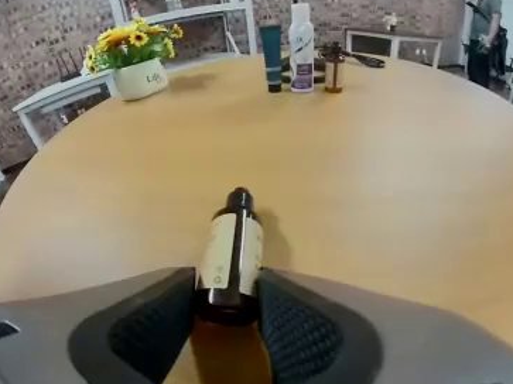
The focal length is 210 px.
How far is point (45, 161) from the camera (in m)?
0.286
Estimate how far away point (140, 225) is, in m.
0.158
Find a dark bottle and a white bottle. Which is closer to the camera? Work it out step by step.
Dark bottle: pixel (232, 257), depth: about 10.1 cm
White bottle: pixel (301, 28), depth: about 28.6 cm
Compare the depths: 10.1 < 28.6
Answer: dark bottle
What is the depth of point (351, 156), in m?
0.192
